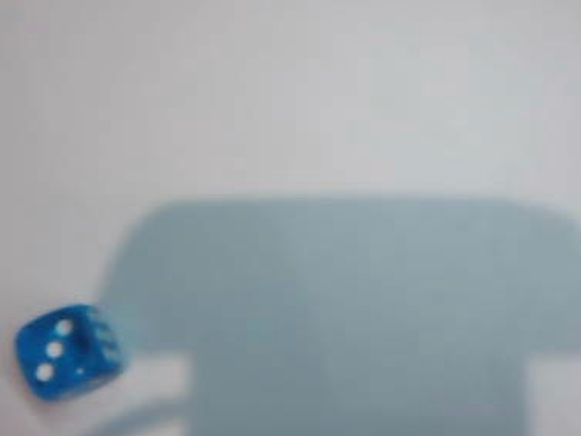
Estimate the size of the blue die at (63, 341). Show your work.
Physical size ~ 1.3 cm
Endpoints: (51, 313), (84, 391)
Size in the image = sqrt((84 - 51)**2 + (391 - 313)**2) = 85 px
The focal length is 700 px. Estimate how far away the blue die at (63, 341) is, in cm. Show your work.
Distance from the camera = focal length * physical size / size in the image = 700 * 1.3 / 85 = 10.7 cm
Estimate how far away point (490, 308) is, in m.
0.115
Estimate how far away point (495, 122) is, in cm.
12.3
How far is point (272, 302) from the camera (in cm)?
11.7
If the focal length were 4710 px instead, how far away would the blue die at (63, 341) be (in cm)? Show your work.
Distance from the camera = focal length * physical size / size in the image = 4710 * 1.3 / 85 = 72.0 cm
